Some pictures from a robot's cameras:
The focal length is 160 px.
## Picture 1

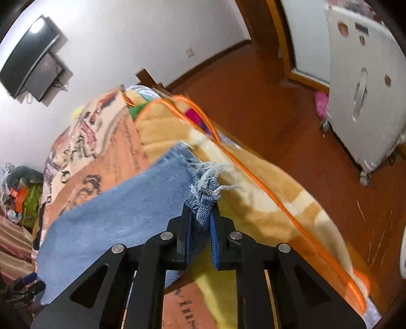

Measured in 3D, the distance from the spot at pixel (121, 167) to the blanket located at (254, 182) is 22 cm.
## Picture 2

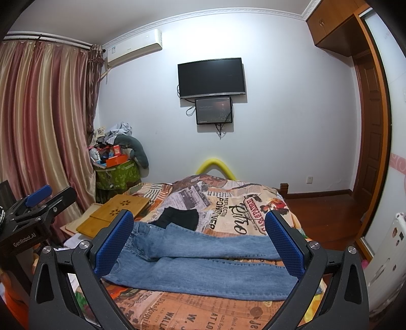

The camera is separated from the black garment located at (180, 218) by 79 cm.
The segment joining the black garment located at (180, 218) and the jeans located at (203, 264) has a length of 38 cm.
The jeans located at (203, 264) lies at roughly 44 cm from the camera.
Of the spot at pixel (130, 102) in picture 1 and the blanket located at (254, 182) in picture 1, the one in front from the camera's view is the blanket located at (254, 182) in picture 1.
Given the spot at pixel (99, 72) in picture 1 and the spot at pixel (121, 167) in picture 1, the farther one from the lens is the spot at pixel (99, 72) in picture 1.
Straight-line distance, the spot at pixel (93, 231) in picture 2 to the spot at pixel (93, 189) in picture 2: 111 cm.
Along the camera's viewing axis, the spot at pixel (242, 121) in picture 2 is 163 cm out.
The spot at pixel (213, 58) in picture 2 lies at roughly 146 cm from the camera.
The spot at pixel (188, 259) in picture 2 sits 46 cm from the camera.
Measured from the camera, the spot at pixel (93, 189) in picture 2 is 159 cm away.
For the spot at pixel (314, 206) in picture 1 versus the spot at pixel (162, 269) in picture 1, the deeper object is the spot at pixel (314, 206) in picture 1.
